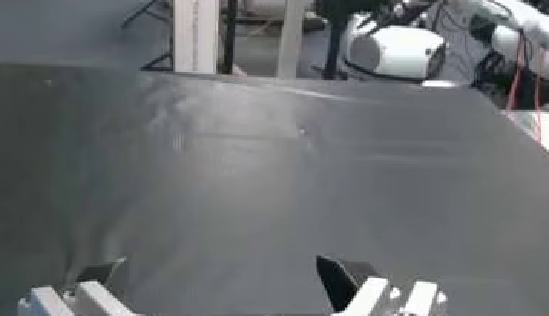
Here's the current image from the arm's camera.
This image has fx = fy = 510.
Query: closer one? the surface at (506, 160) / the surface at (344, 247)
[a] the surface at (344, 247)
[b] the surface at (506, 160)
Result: a
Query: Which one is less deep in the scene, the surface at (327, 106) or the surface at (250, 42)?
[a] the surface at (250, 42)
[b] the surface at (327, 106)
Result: b
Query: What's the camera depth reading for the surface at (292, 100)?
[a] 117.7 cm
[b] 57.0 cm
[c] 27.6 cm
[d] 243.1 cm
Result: b
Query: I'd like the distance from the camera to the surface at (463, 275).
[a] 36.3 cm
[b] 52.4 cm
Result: a
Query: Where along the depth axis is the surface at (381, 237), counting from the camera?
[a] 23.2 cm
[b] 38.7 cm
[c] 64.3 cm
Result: b
